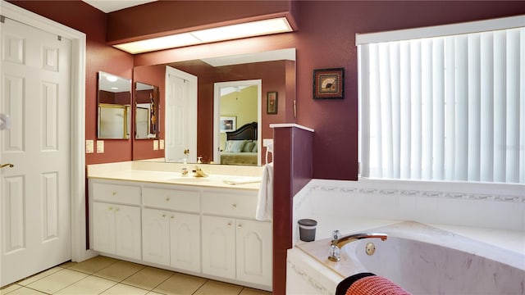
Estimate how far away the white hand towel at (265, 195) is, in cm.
165.9
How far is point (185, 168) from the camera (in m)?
2.703
